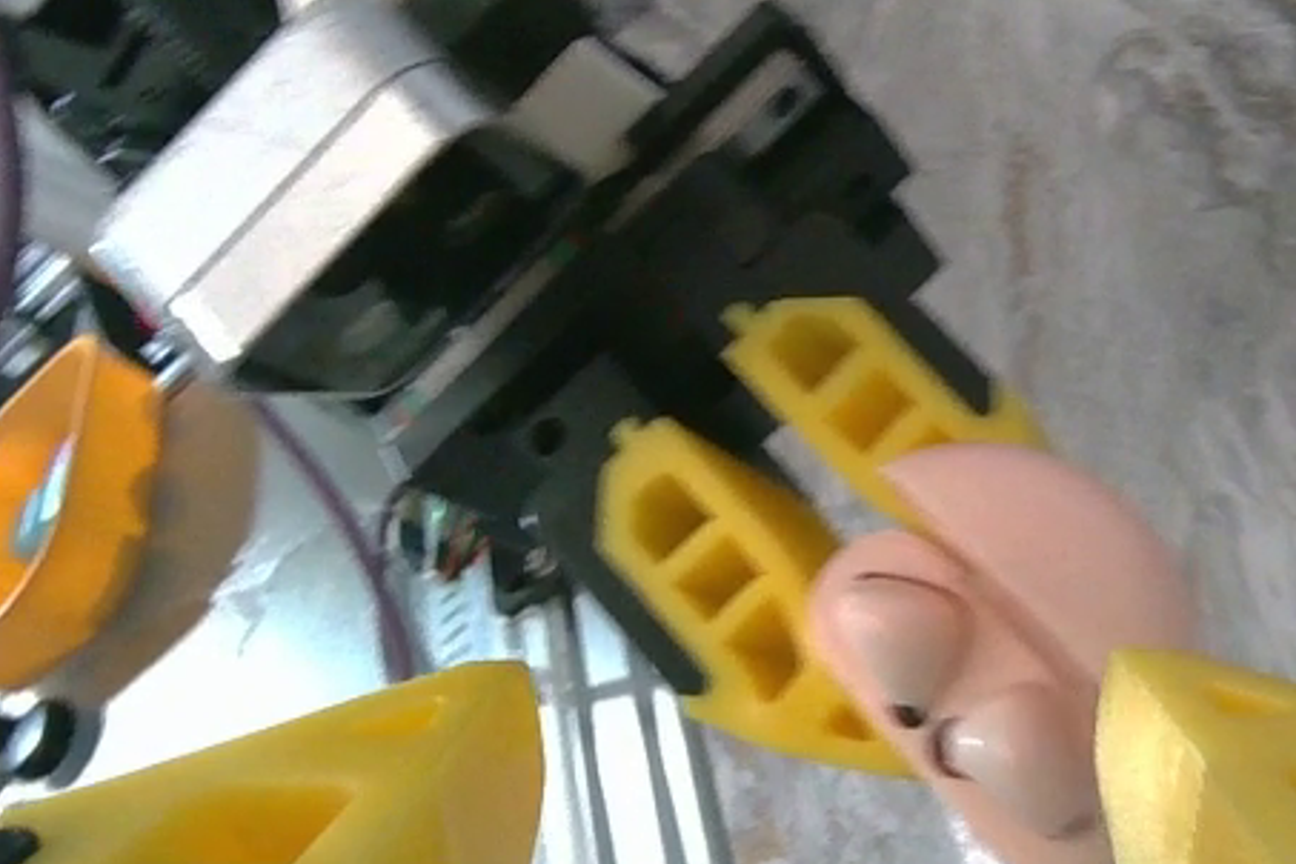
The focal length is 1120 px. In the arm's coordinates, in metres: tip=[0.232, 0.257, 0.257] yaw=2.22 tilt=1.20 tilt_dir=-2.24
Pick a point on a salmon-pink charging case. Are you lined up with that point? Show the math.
Salmon-pink charging case: pixel (965, 633)
Where the gripper would land if lowered vertically: (1043, 819)
Offset right in the picture ≈ -0.004 m
Offset up in the picture ≈ 0.021 m
Picture right, in the arm's axes = (cos(yaw), sin(yaw)) = (cos(2.22), sin(2.22)) = (-0.605, 0.797)
Picture up, in the arm's axes = (-sin(yaw), cos(yaw)) = (-0.797, -0.605)
Move = offset right · picture right + offset up · picture up = -0.004 · (-0.605, 0.797) + 0.021 · (-0.797, -0.605) = (-0.014, -0.016) m
Target = tip + move = (0.232, 0.257) + (-0.014, -0.016) = (0.218, 0.241) m
Distance to move = √((-0.014)² + (-0.016)²) = 0.021 m
Lined up (within 0.02 m)? 0.021 ≥ 0.02, so no
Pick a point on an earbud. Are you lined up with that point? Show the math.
Earbud: pixel (902, 627)
Where the gripper would land if lowered vertically: (1043, 819)
Offset right in the picture ≈ -0.009 m
Offset up in the picture ≈ 0.021 m
Picture right, in the arm's axes = (cos(yaw), sin(yaw)) = (cos(2.22), sin(2.22)) = (-0.605, 0.797)
Picture up, in the arm's axes = (-sin(yaw), cos(yaw)) = (-0.797, -0.605)
Move = offset right · picture right + offset up · picture up = -0.009 · (-0.605, 0.797) + 0.021 · (-0.797, -0.605) = (-0.011, -0.020) m
Target = tip + move = (0.232, 0.257) + (-0.011, -0.020) = (0.221, 0.237) m
Distance to move = √((-0.011)² + (-0.020)²) = 0.023 m
Lined up (within 0.02 m)? 0.023 ≥ 0.02, so no
